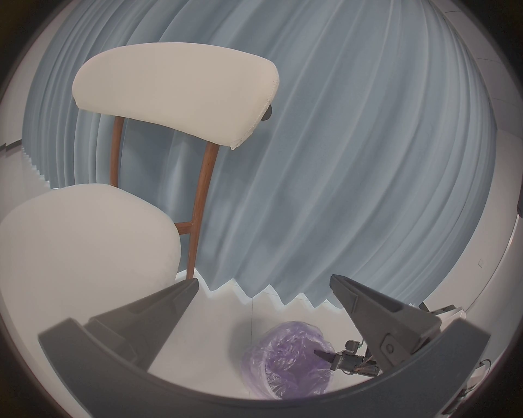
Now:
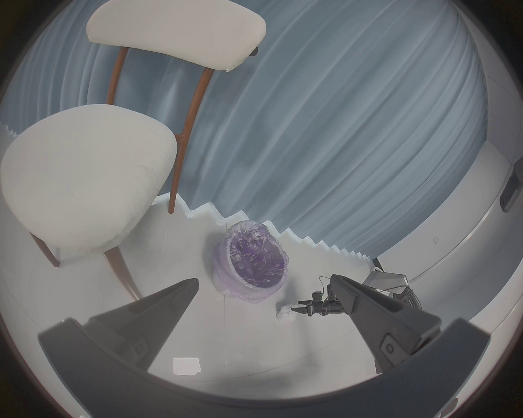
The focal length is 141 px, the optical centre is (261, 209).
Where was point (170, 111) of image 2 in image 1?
[178, 191]
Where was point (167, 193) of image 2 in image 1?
[184, 271]
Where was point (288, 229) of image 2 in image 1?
[325, 302]
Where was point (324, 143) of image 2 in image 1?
[362, 207]
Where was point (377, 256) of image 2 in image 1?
[424, 300]
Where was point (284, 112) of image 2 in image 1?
[312, 180]
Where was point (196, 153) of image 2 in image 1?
[213, 234]
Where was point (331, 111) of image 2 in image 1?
[364, 167]
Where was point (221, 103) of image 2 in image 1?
[236, 178]
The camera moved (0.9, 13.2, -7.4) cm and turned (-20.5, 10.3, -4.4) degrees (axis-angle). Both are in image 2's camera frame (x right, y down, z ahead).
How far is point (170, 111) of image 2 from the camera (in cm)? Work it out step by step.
Same point in image 1: (178, 191)
Lens distortion: too large to triangulate
Depth ≈ 35.5 cm
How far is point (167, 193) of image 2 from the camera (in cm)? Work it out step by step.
Same point in image 1: (184, 271)
Lens distortion: too large to triangulate
Depth ≈ 66.5 cm
